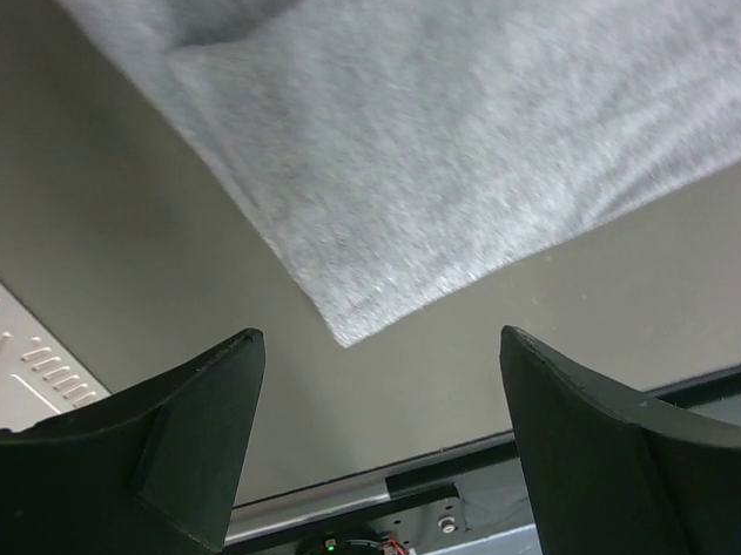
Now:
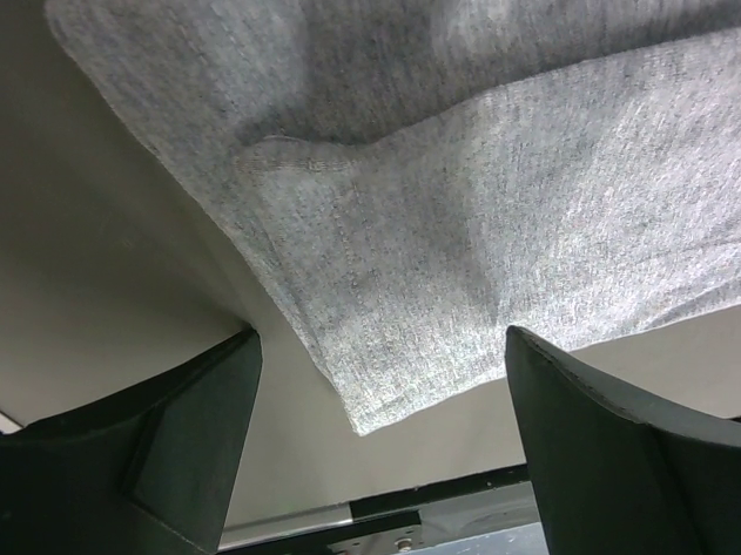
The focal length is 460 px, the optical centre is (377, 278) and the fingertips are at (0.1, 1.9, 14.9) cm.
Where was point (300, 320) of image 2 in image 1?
[254, 212]
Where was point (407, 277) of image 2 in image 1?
[336, 170]
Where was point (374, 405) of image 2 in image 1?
[342, 305]
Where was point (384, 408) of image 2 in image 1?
[354, 310]
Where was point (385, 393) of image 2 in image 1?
[350, 292]
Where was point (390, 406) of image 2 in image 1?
[359, 308]
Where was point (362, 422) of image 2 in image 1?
[337, 325]
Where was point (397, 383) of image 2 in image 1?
[358, 281]
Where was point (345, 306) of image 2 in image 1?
[289, 197]
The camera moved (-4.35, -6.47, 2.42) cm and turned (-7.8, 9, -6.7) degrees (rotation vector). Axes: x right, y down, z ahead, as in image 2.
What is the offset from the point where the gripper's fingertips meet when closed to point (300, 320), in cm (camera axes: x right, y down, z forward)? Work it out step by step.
In image 1: (254, 212)
Lens distortion: small
With the camera's turn undone = (254, 212) rotated by (7.8, -9, 6.7) degrees = (180, 121)
Shift in y = 121 - 320 = -199 px
Pixels from centre = 121 - 278 = -157 px
Depth = (focal length * move down - pixels from centre * move ahead) / shift = (460 * (-6.47) - (-157) * 2.42) / (-199) = (-2976.2 - (-379.94)) / (-199) = -2596.26 / (-199) = 13.0 cm
Right of the camera = (x - centre x) * depth / focal length = (300 - 377) * 13.0 / 460 = -2.2 cm
Down from the camera = (y - centre y) * depth / focal length = (320 - 278) * 13.0 / 460 = 1.2 cm
From the fingertips = (right, down, depth) - fingertips = (-2.2, 1.2, 13.0) - (0.1, 1.9, 14.9) = (-2.3, -0.7, -1.9) cm
Would the fingertips close on that exact spot? no
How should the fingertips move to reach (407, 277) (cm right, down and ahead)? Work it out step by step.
In image 1: (336, 170)
Lens distortion: small
With the camera's turn undone = (336, 170) rotated by (7.8, -9, 6.7) degrees = (276, 89)
Shift in y = 89 - 277 = -188 px
Pixels from centre = 89 - 278 = -189 px
Depth = (focal length * move down - pixels from centre * move ahead) / shift = (460 * (-6.47) - (-189) * 2.42) / (-188) = (-2976.2 - (-457.38)) / (-188) = -2518.82 / (-188) = 13.4 cm
Right of the camera = (x - centre x) * depth / focal length = (407 - 377) * 13.4 / 460 = 0.9 cm
Down from the camera = (y - centre y) * depth / focal length = (277 - 278) * 13.4 / 460 = 0.0 cm
From the fingertips = (right, down, depth) - fingertips = (0.9, 0.0, 13.4) - (0.1, 1.9, 14.9) = (0.8, -1.9, -1.5) cm
Would the fingertips close on that exact spot? no
